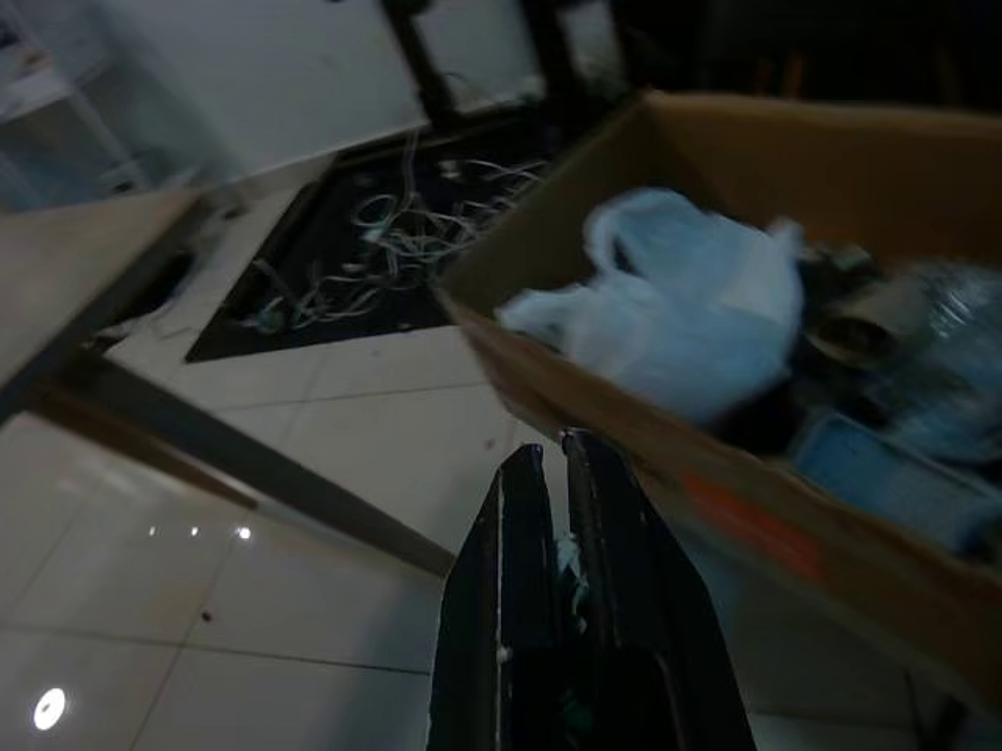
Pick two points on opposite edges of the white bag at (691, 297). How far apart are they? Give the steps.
Actual span ≈ 17.5 cm
Edges: (587, 245), (790, 346)
Span in the image = √((790 − 587)² + (346 − 245)²) = 227 px
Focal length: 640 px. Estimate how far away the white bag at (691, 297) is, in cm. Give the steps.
Depth = focal length × actual span ÷ span in the image = 640 × 17.5 ÷ 227 = 49.3 cm
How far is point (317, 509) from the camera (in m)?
0.849
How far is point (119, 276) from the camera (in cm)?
54.1
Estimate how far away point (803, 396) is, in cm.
45.7
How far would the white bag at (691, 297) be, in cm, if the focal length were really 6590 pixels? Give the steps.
Depth = focal length × actual span ÷ span in the image = 6590 × 17.5 ÷ 227 = 508.0 cm
